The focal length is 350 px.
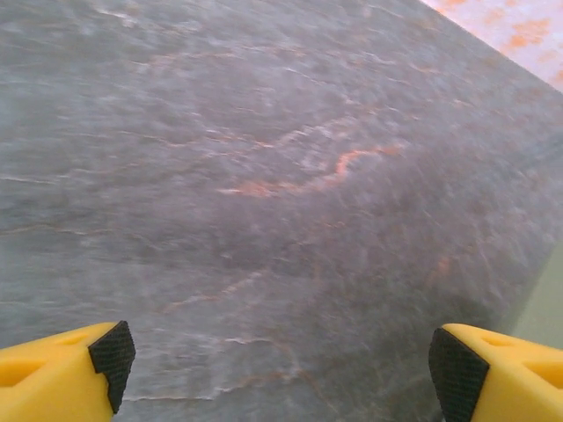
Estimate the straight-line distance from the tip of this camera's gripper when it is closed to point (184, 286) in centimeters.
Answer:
8.5

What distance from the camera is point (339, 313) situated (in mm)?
205

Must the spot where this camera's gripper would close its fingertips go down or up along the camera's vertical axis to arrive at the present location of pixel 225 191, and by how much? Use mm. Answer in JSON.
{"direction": "up", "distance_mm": 46}

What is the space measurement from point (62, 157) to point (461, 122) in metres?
0.373

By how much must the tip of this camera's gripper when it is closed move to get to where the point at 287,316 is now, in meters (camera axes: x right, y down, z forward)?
(0.004, 0.022, 0.093)

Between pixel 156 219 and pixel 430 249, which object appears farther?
pixel 430 249

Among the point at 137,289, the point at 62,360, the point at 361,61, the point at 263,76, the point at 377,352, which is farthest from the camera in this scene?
the point at 361,61

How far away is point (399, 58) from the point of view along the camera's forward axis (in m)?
0.351

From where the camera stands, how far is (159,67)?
0.659ft

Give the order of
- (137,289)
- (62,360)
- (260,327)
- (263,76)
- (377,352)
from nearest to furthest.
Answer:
1. (62,360)
2. (137,289)
3. (260,327)
4. (377,352)
5. (263,76)

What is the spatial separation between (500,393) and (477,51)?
532 mm

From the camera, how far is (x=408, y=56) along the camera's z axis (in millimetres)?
362

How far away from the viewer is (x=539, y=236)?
1.218ft

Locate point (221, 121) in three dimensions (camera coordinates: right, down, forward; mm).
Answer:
(-34, -55, 209)

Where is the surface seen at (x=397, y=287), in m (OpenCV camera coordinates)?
(0.082, 0.051, 0.236)

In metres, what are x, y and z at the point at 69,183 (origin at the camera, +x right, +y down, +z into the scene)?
(-0.094, -0.013, 0.155)

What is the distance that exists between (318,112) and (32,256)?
0.198 metres

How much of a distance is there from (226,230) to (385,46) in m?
0.275

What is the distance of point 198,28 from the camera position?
0.742ft

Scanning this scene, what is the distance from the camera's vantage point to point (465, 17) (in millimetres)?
462

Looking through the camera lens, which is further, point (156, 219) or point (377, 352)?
point (377, 352)

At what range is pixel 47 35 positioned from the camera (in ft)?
0.568

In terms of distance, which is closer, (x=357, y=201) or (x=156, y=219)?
(x=156, y=219)

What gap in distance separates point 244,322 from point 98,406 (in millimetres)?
98

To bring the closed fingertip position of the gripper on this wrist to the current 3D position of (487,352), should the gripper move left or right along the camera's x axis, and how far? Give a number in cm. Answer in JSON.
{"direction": "right", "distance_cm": 4.3}

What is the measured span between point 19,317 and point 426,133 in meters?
0.329

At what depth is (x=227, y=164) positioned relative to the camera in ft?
0.659
